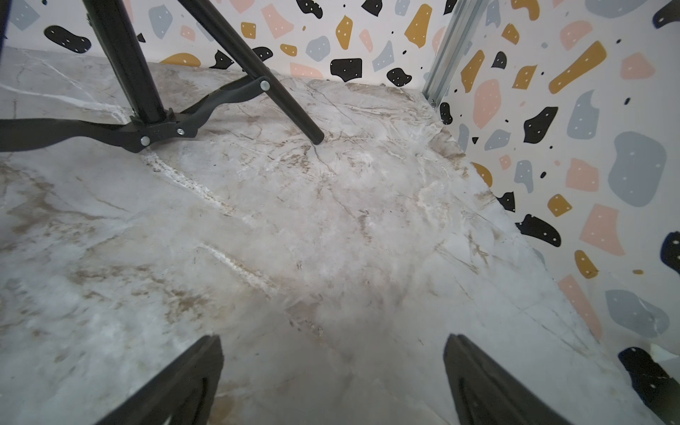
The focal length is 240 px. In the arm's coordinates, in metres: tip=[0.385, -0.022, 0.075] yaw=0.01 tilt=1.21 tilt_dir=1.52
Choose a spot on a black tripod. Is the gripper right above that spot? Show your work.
Black tripod: pixel (147, 110)
Where the gripper would land: (321, 377)
Error right in the picture ≈ -0.161 m
Error up in the picture ≈ 0.169 m
Picture right, in the arm's axes = (cos(yaw), sin(yaw)) = (cos(0.01), sin(0.01)) = (1.000, 0.010)
Picture up, in the arm's axes = (-sin(yaw), cos(yaw)) = (-0.010, 1.000)
Move = error right × picture right + error up × picture up = -0.161 × (1.000, 0.010) + 0.169 × (-0.010, 1.000) = (-0.163, 0.167) m
Goal = tip + move = (0.385, -0.022) + (-0.163, 0.167) = (0.222, 0.145) m
Length of the move = √((-0.163)² + 0.167²) = 0.233 m
Lined up (within 0.02 m)? 0.233 ≥ 0.02, so no
